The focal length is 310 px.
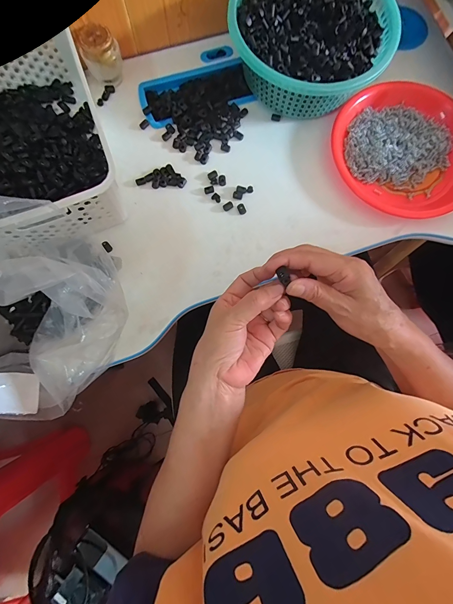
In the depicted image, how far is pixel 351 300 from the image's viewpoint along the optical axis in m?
0.273

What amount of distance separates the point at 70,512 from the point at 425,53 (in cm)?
113.2

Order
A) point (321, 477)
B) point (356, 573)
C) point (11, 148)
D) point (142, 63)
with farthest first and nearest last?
point (142, 63) → point (11, 148) → point (321, 477) → point (356, 573)

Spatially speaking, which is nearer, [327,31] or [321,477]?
[321,477]

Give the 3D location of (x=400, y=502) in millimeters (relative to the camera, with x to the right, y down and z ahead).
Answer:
(101, 116, 177)

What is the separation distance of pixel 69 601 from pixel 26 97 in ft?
3.001

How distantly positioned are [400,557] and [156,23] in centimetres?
71.4

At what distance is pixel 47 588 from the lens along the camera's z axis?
625 millimetres

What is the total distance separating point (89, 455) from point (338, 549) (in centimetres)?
93.3

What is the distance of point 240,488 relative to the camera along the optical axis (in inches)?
9.29

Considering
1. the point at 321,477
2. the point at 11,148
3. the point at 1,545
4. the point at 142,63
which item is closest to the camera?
the point at 321,477

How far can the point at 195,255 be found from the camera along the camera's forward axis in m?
0.464

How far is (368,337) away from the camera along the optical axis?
0.287 m

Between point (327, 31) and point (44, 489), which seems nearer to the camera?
point (327, 31)

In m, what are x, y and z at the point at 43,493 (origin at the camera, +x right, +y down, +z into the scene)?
(-0.611, 0.640, 1.021)

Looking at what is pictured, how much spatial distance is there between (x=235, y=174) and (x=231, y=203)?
1.95 inches

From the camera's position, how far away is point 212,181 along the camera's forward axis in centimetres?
47.7

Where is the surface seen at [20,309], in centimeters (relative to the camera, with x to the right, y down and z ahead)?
(-28.1, 1.0, 41.7)

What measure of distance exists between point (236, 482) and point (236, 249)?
31.1cm

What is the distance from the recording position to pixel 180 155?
1.610 ft

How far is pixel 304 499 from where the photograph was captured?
19.9 centimetres

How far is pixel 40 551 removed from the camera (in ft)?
2.138

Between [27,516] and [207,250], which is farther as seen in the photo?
[27,516]
